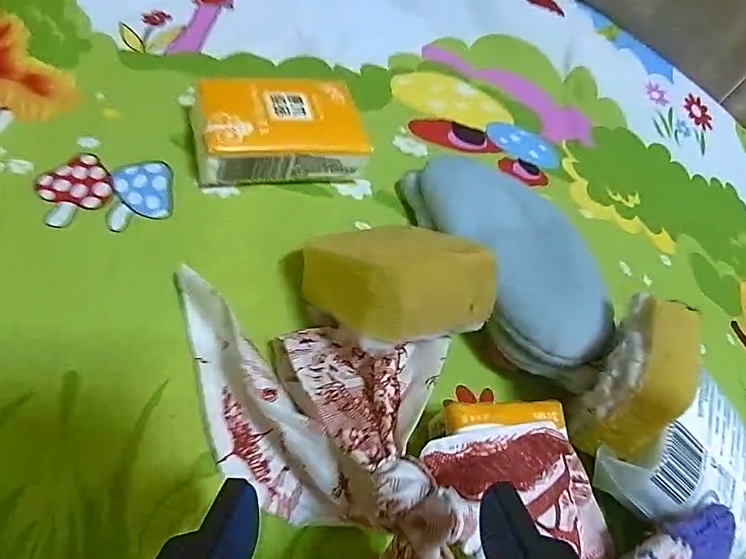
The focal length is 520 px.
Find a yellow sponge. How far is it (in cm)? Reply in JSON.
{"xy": [400, 282], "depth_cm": 15.6}
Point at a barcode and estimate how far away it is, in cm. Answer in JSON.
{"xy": [681, 462], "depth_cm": 18.0}
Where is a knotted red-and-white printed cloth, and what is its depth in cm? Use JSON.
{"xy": [393, 504], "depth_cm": 13.6}
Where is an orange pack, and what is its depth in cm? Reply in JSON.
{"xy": [280, 128], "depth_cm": 20.3}
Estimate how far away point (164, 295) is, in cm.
18.3
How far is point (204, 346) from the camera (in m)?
0.180
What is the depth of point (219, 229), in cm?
20.2
